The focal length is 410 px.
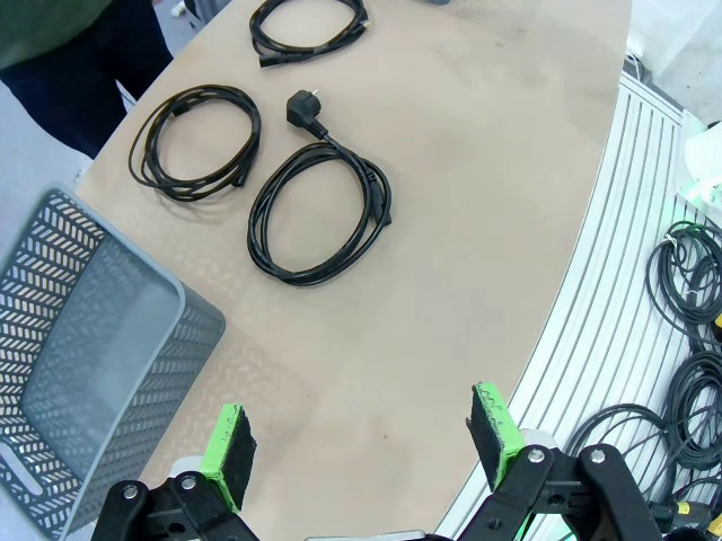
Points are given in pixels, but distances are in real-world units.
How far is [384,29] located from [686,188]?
619 millimetres

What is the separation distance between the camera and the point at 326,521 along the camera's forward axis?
0.368 m

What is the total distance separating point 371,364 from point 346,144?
0.816ft

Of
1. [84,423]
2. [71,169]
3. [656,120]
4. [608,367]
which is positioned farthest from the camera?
[71,169]

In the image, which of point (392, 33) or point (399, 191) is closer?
point (399, 191)

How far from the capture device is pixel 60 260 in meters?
0.378

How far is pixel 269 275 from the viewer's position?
42.5cm

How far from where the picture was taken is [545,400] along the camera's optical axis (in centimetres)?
53.2

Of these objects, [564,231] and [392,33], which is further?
[392,33]

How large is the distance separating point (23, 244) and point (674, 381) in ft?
2.995

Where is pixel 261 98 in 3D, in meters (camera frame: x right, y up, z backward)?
(-0.126, 0.224, -0.475)

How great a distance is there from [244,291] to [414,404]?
21.2cm

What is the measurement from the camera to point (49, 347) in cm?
40.2

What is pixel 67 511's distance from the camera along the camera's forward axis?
0.297 meters

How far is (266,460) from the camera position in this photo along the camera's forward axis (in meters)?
0.383

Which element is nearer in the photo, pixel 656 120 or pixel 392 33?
pixel 392 33

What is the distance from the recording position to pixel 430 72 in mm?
481

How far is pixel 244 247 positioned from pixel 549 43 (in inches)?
20.61

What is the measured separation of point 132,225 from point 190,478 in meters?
0.436

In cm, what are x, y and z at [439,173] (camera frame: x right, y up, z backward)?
(8.9, 11.6, -44.8)

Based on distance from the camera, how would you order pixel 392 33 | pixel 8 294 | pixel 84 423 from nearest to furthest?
pixel 8 294, pixel 84 423, pixel 392 33

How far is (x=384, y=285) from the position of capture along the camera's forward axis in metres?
0.421

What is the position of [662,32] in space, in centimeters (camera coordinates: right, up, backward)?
(129.9, 104.7, -116.5)
